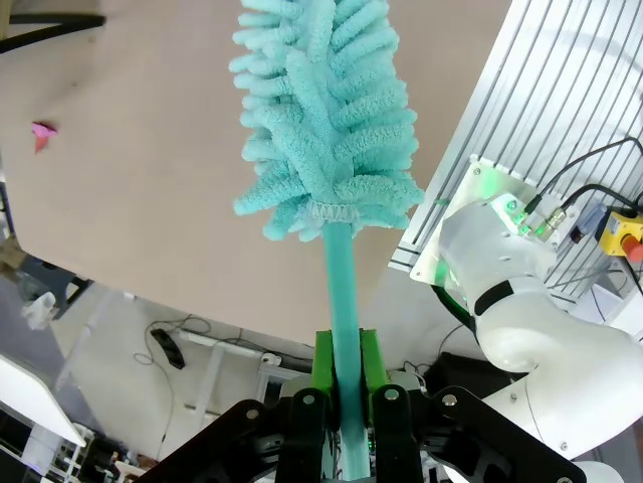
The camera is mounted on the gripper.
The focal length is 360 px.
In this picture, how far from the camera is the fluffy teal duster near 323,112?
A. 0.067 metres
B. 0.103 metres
B
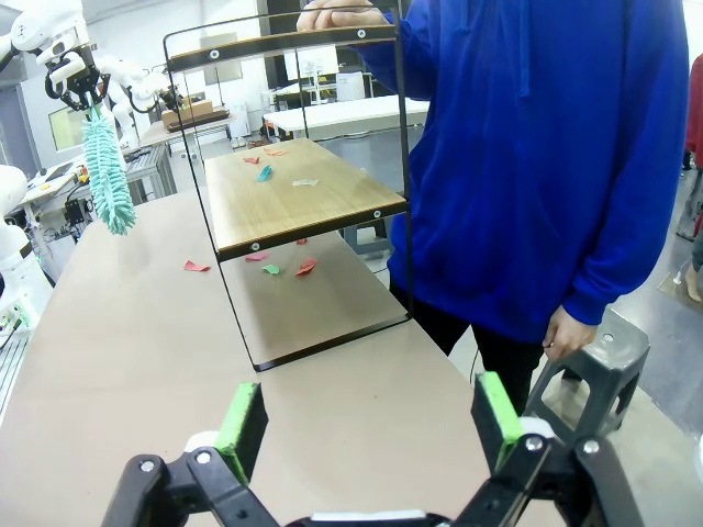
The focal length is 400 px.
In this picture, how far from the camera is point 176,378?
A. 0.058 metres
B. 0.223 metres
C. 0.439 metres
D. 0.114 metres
C
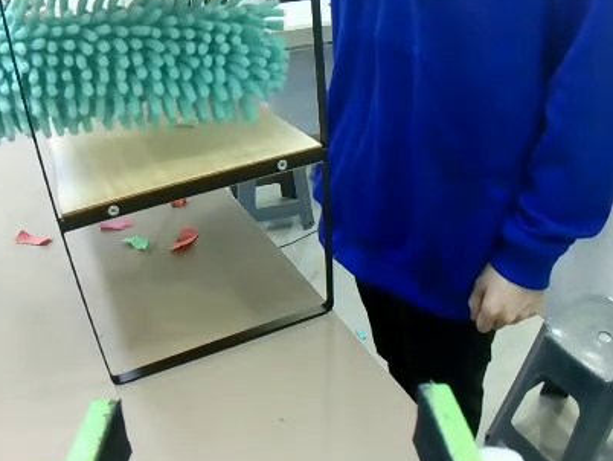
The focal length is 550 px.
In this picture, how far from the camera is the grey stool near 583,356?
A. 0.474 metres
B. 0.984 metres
B
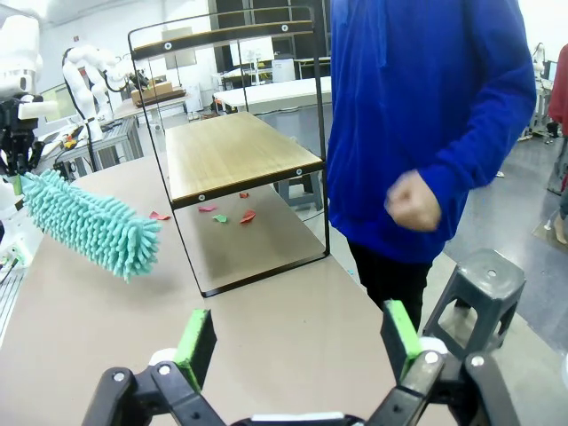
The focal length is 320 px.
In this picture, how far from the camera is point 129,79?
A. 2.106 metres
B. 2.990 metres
A
